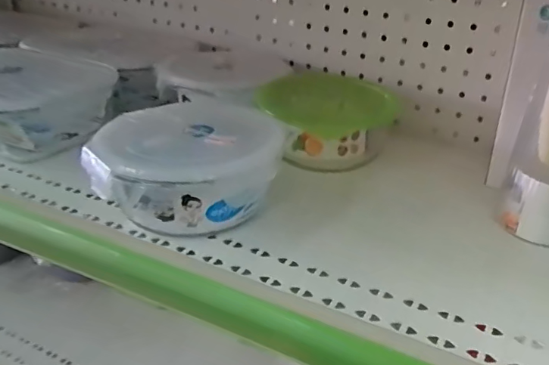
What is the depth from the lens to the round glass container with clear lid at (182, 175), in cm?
40.8
